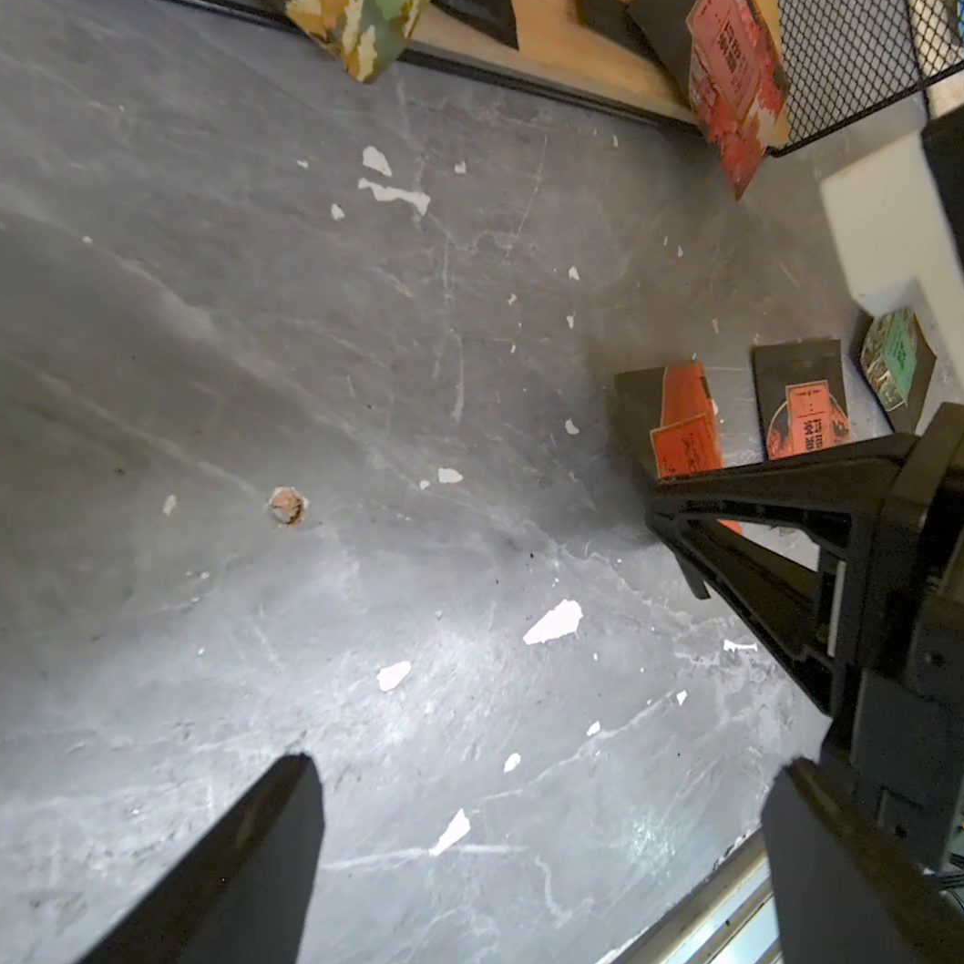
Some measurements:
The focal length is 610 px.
How far laterally do the gripper fingers have to travel to be aligned with the green tea bag located at [357, 0]? Answer: 0.046 m left.
Give the depth of the green tea bag located at [357, 0] relative to the camera. Answer: 0.160 m.
Estimate the distance from the fingertips to the red tea bag located at [685, 432]. Answer: 0.179 m.
Using the camera on my hand, how far up or down is the green tea bag located at [357, 0] from where I point? Answer: 0.114 m up.
